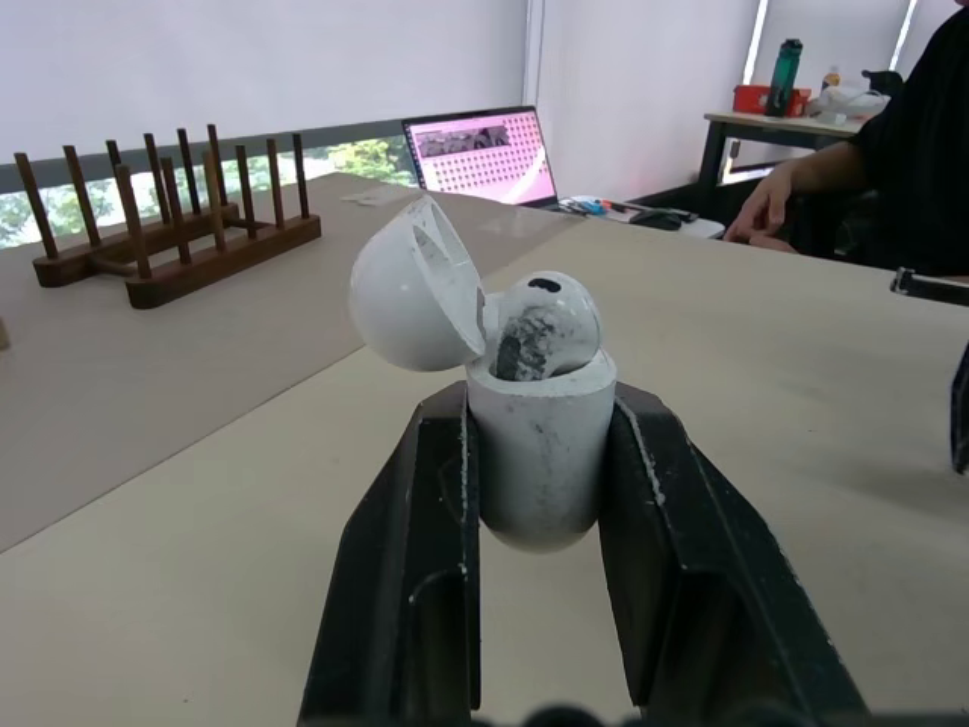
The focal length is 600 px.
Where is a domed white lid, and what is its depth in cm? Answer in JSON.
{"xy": [415, 280], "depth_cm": 7.1}
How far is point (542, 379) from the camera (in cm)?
7.6
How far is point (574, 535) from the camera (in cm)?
8.4
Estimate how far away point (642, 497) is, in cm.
6.8
